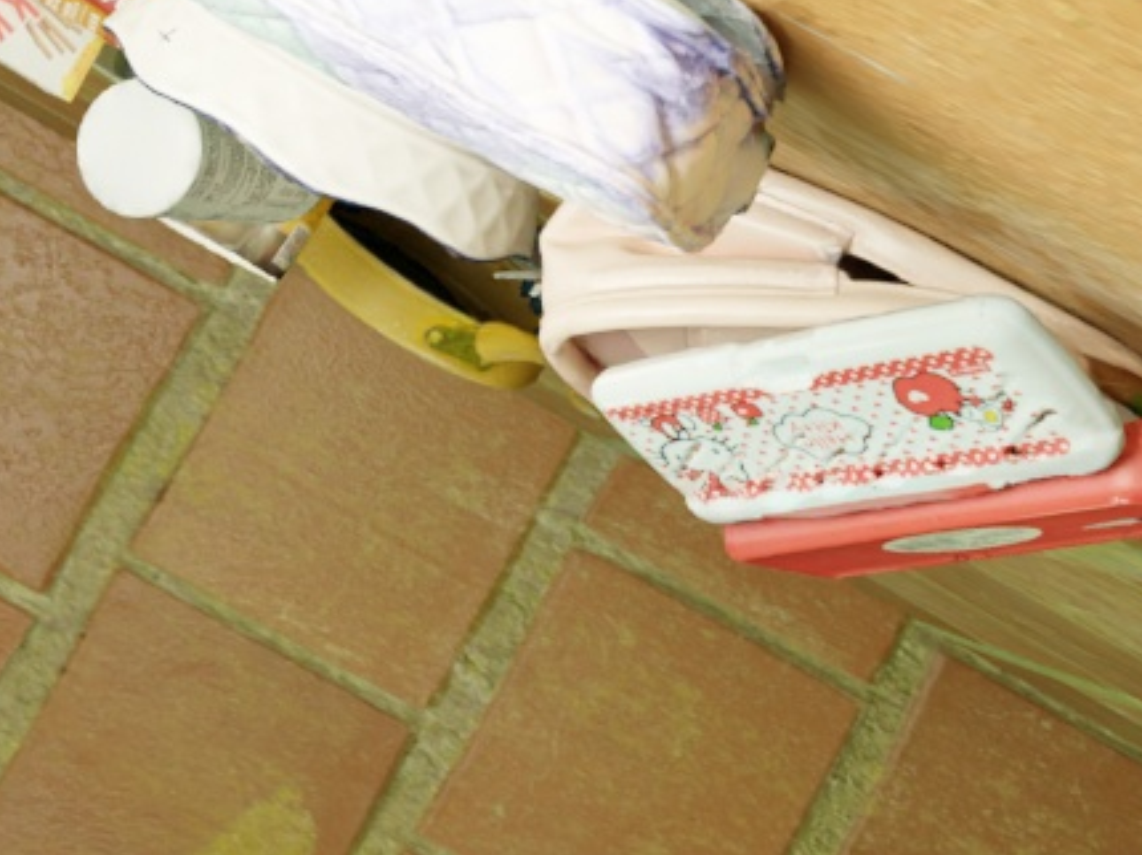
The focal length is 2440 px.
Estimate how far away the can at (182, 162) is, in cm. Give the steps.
Endpoints: (87, 108), (306, 215)
Actual size ≈ 10.7 cm
Size in the image = √((306 - 87)² + (215 - 108)²) = 244 px
Depth = focal length × actual size / size in the image = 2440 × 10.7 / 244 = 107.0 cm
